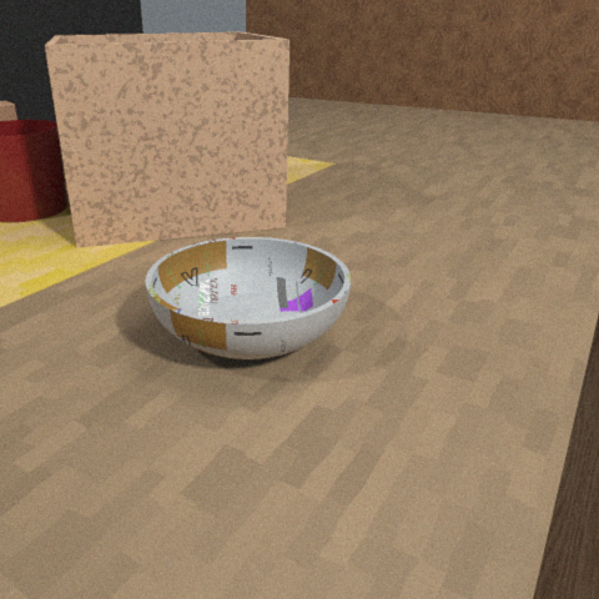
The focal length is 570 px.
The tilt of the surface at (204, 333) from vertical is 11 degrees.
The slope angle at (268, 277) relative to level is 49 degrees.
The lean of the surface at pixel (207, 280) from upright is 39 degrees.
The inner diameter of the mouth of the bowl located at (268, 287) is 97 mm.
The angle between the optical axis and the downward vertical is 63 degrees.
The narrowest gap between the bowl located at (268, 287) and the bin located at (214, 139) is 101 mm.
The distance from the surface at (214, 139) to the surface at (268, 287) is 136 mm.
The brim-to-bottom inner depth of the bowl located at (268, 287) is 28 mm.
